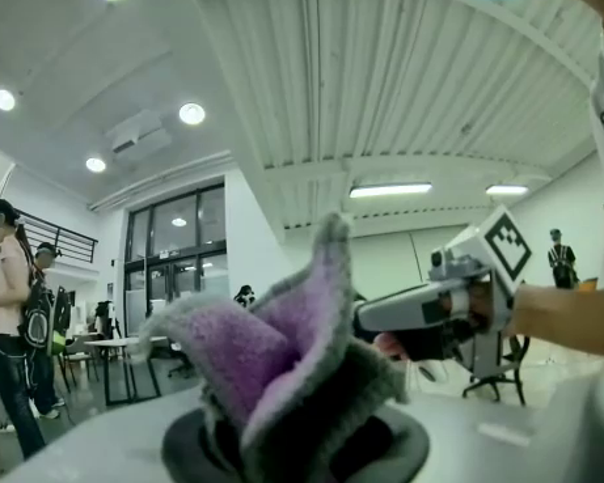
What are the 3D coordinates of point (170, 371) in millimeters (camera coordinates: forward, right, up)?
(2523, -2268, -2190)

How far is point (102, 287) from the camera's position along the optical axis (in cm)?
389.3

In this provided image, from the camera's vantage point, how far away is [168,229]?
4.885 m

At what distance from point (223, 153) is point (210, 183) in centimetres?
92.8

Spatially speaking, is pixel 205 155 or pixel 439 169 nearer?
pixel 439 169

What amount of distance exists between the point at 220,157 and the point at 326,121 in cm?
375.3

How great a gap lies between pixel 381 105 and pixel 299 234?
2952 mm

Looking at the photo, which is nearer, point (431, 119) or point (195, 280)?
point (431, 119)

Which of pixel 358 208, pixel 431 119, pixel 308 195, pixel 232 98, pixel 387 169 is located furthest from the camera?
pixel 358 208

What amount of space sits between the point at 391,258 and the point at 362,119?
3172 mm

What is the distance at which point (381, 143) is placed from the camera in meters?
2.284

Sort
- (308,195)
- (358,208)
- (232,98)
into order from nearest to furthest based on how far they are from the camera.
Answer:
(232,98), (308,195), (358,208)

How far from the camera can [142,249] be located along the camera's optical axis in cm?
470.7

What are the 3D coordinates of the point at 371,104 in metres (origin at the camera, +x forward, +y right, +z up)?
(1.750, 0.680, 1.351)

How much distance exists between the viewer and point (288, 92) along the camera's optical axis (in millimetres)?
1552

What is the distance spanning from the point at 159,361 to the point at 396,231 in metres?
6.108

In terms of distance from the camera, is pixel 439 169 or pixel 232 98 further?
pixel 439 169

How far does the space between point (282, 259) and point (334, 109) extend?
2985 millimetres

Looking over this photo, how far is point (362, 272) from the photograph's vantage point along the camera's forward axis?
4.176m

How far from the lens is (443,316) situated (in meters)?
0.152

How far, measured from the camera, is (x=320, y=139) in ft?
7.037

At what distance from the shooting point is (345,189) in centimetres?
321.2

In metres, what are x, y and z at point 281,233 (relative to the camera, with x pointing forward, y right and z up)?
(3.965, -0.415, 0.164)
